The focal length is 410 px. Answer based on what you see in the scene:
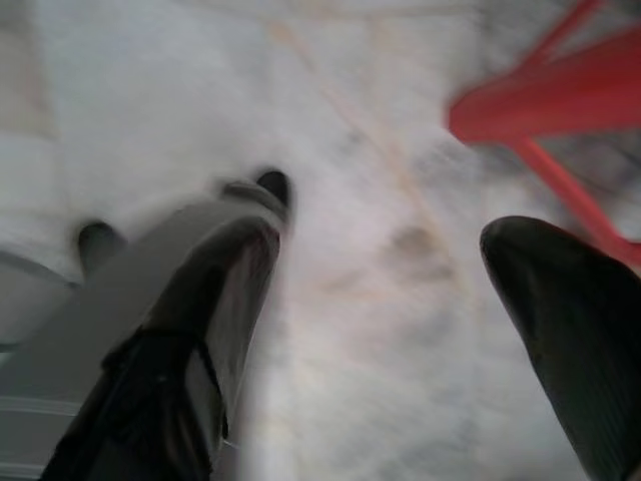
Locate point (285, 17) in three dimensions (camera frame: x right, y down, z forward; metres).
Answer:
(-0.048, -0.319, 0.586)

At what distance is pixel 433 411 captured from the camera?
737mm

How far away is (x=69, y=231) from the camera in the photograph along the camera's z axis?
0.618 meters

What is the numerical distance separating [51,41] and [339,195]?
18.14 inches

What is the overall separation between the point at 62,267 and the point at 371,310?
0.493m

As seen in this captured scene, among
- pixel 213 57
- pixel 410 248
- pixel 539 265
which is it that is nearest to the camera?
pixel 539 265

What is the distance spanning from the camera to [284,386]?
0.702 m

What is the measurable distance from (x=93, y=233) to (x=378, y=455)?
62.2 cm

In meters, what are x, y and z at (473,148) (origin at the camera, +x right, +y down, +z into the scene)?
(0.243, -0.140, 0.640)

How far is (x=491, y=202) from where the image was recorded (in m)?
0.660

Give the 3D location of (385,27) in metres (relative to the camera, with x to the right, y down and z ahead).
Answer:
(0.098, -0.311, 0.599)

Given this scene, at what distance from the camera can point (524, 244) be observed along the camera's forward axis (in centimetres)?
8.5

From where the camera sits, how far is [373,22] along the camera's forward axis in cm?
59.6

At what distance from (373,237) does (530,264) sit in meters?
0.578

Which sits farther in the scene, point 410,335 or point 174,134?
point 410,335

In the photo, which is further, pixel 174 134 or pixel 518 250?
pixel 174 134

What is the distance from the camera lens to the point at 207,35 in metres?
0.582

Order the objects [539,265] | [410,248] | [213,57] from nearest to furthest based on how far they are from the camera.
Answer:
[539,265] → [213,57] → [410,248]

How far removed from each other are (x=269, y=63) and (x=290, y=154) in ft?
0.444

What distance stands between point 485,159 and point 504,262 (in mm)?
611

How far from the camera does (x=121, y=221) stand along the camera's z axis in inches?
24.47

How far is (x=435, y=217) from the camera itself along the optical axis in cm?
65.9

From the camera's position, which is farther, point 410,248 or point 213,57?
point 410,248
